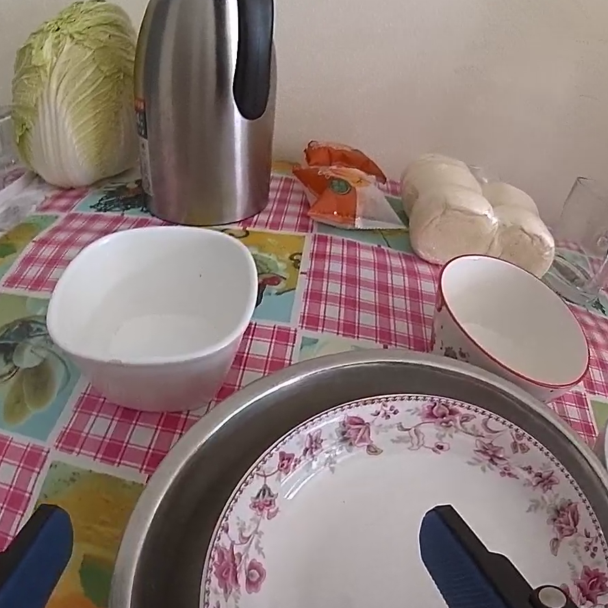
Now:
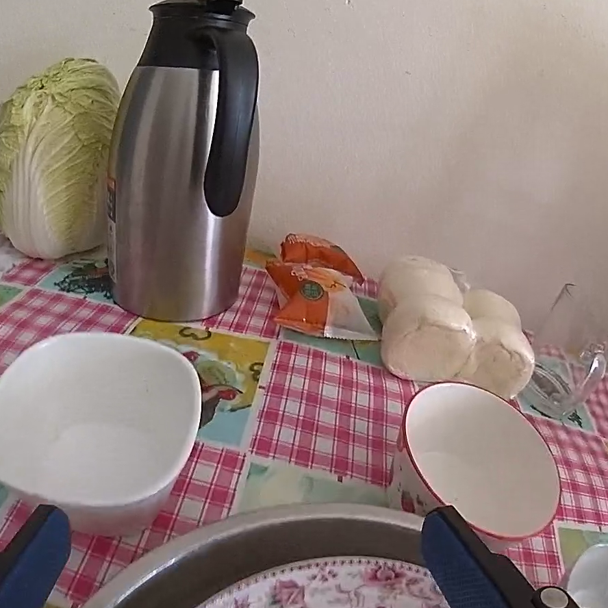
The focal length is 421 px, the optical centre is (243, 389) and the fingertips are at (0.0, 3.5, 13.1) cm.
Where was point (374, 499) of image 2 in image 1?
[421, 352]
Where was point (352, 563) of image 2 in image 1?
[410, 400]
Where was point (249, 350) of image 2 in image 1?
[287, 244]
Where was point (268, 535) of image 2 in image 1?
[331, 378]
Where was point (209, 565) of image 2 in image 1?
[279, 408]
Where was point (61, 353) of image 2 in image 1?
[121, 245]
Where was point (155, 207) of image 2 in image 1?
[184, 121]
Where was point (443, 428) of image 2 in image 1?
[477, 292]
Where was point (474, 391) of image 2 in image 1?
[501, 264]
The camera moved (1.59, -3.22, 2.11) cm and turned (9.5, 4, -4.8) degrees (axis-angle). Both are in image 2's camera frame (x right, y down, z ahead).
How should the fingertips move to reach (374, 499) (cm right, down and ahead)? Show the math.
Match in image 1: (421, 352)
Lens distortion: too large to triangulate
Depth ≈ 25.2 cm
Right of the camera ≈ 8.3 cm
Down from the camera ≈ 6.9 cm
Offset = (right, down, depth) − fingertips = (8.3, 6.9, 25.2) − (0.0, 3.5, 13.1) = (8.3, 3.4, 12.1) cm
Would closing now pinch that exact spot? no
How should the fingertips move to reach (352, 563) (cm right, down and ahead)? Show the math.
Match in image 1: (410, 400)
Lens distortion: too large to triangulate
Depth ≈ 16.1 cm
Right of the camera ≈ 4.5 cm
Down from the camera ≈ 7.3 cm
Offset = (right, down, depth) − fingertips = (4.5, 7.3, 16.1) − (0.0, 3.5, 13.1) = (4.5, 3.8, 3.0) cm
Would closing now pinch that exact spot? no
